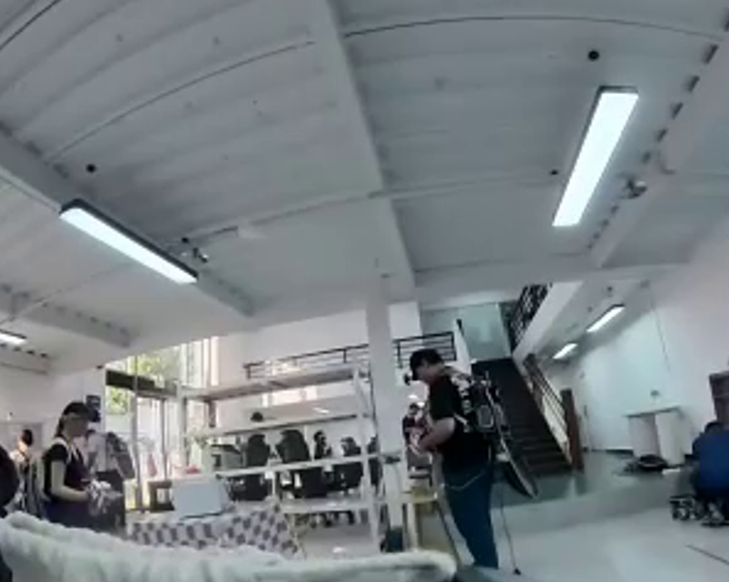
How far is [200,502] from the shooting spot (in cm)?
206.9

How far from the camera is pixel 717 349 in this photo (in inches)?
108.72

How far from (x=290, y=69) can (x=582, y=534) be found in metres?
4.012

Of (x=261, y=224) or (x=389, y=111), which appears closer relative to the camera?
(x=389, y=111)

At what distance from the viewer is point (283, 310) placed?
434.7cm

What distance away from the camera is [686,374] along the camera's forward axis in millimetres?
3253

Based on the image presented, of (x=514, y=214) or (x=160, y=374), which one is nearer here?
(x=514, y=214)

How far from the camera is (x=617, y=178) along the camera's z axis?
99.64 inches

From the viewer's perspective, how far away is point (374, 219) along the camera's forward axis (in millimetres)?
3172

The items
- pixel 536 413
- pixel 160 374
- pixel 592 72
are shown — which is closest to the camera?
pixel 592 72

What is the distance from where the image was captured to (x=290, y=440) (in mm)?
3828

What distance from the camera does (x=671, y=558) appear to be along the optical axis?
56.91 inches

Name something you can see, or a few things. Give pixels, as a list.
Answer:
- bag [170,573]

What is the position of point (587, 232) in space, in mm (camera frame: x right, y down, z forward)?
(2155, -686, 3294)

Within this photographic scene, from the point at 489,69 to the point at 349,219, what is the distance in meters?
1.610

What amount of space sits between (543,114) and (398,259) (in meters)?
1.760

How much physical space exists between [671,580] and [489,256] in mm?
3285

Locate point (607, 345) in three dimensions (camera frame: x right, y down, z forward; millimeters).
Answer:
(3724, 691, 4874)
